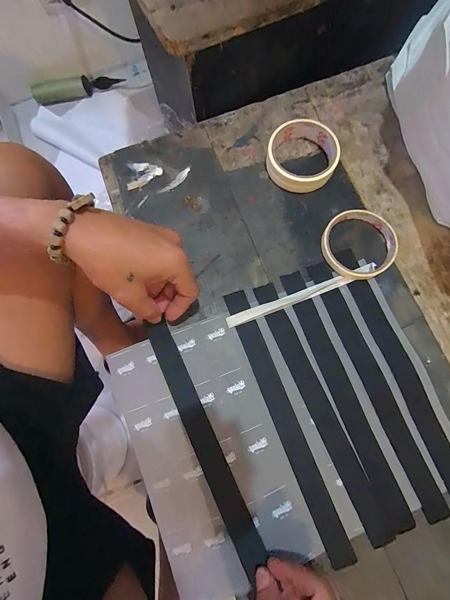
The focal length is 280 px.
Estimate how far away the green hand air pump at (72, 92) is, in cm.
86.4
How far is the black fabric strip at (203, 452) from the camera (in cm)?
29.2
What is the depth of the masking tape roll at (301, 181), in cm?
35.6
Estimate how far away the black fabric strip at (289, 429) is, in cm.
30.2
